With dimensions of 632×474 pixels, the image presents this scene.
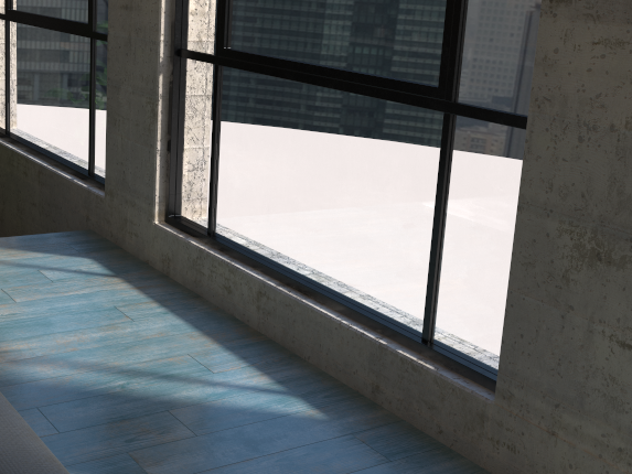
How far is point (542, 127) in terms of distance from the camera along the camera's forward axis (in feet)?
6.81

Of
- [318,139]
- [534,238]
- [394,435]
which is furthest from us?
[318,139]

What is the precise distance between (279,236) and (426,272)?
0.69 metres

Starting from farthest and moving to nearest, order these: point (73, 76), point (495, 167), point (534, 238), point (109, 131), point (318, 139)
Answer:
point (73, 76) > point (109, 131) > point (318, 139) > point (495, 167) > point (534, 238)

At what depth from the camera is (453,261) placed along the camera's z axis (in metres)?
2.44

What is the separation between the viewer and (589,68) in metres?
1.96

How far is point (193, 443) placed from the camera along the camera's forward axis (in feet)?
7.67

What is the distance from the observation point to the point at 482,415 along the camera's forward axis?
231cm

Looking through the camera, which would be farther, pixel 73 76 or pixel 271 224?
pixel 73 76

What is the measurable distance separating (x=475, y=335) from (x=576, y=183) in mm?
543

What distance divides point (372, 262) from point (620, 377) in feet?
2.93

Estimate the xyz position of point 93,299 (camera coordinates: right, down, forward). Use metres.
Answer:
(-0.75, 0.21, 3.30)

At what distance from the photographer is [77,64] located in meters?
4.33

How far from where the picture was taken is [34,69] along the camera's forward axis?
4.79m

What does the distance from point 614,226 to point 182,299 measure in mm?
1779

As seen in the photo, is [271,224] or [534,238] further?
[271,224]

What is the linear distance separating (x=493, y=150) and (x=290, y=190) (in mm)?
875

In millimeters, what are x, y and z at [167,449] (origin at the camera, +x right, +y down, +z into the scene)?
(-349, 497, 2300)

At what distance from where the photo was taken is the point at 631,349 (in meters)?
1.94

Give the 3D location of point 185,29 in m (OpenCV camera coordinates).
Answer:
(-0.47, -0.74, 3.48)

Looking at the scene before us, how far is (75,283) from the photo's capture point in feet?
11.3

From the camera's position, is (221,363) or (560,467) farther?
(221,363)

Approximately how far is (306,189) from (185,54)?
85 centimetres
